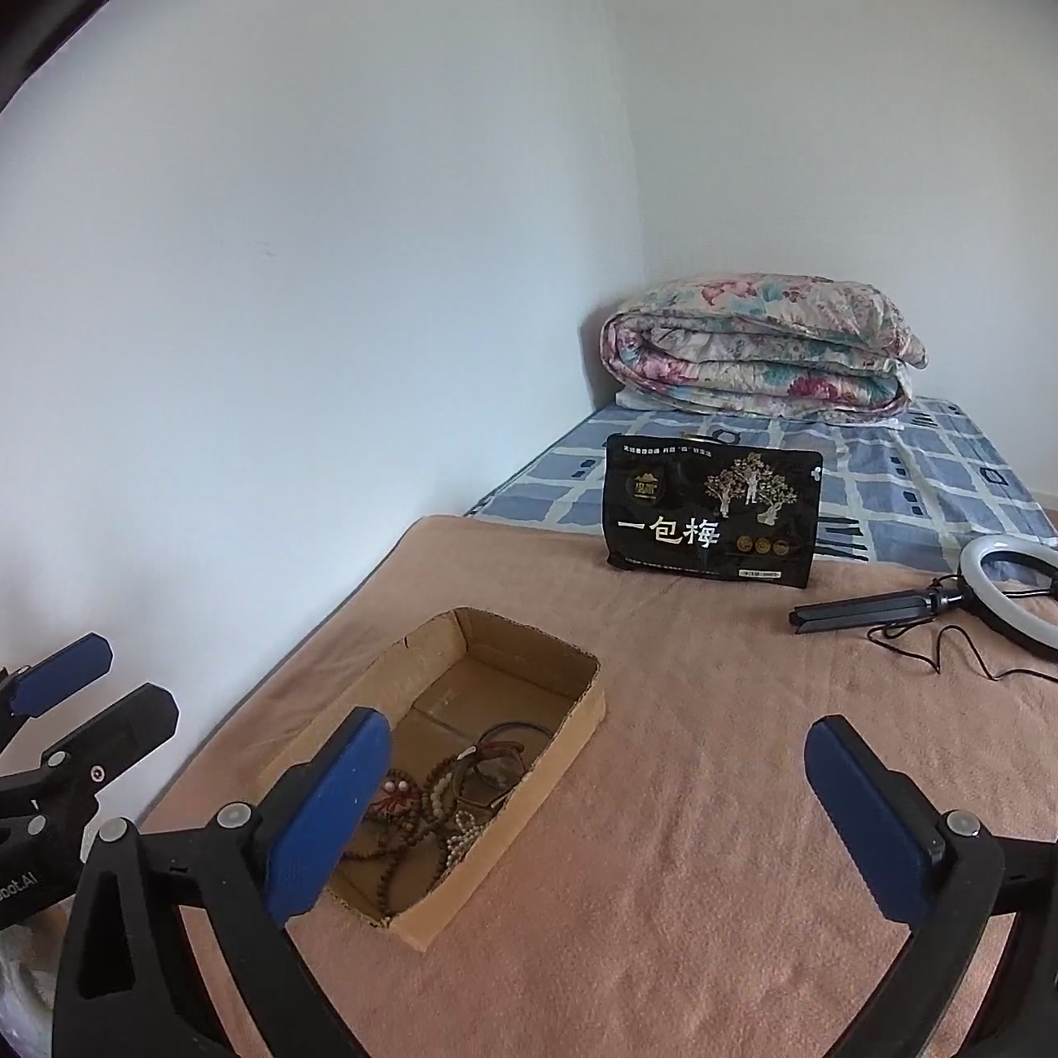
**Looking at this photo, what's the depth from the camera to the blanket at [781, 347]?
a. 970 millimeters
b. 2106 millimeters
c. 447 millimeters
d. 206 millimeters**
a. 970 millimeters

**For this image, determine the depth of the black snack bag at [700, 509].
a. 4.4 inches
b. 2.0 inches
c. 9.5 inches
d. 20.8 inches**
d. 20.8 inches

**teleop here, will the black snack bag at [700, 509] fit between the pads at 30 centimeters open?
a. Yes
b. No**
a. Yes

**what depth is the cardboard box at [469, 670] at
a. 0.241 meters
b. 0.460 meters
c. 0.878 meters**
b. 0.460 meters

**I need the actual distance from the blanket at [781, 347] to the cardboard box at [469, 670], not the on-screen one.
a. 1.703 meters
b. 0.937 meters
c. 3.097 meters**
b. 0.937 meters

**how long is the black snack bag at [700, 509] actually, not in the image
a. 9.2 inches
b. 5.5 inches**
a. 9.2 inches

